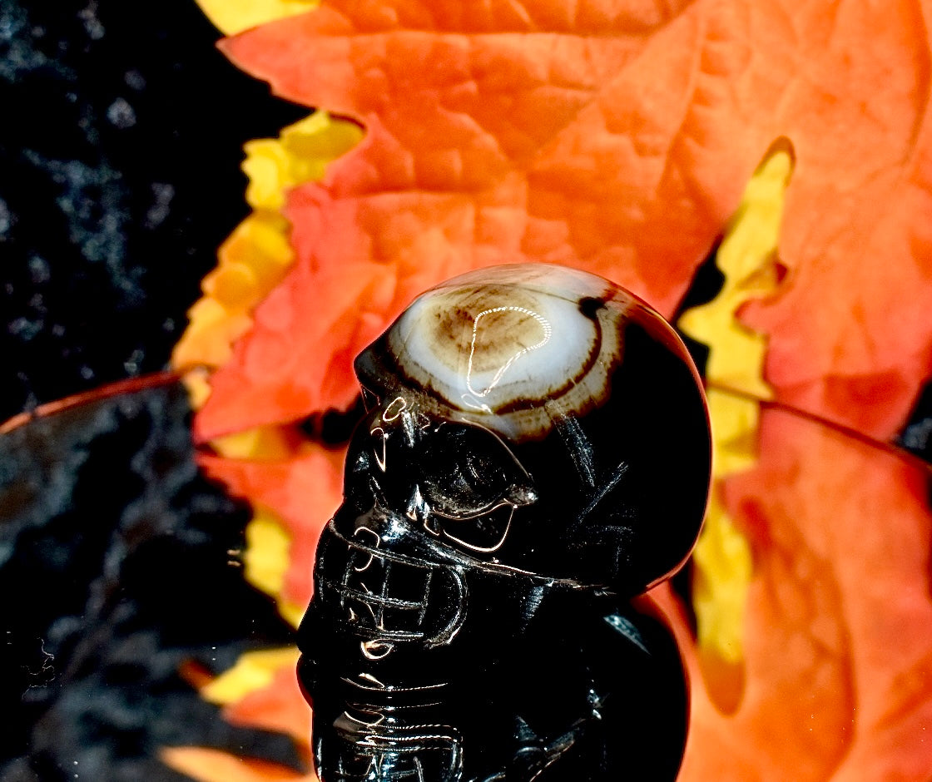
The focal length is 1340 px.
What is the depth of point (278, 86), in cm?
18.2
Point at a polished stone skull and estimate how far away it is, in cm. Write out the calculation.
Pixel: (509, 466)
Edge pixels: (308, 650), (657, 315)
Apparent span = sqrt((657 - 308)^2 + (650 - 315)^2) = 484 px
Actual span ≈ 4.6 cm
Distance = focal length * actual span / apparent span = 1340 * 4.6 / 484 = 12.7 cm
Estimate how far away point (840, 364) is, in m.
0.17
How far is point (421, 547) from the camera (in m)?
0.13
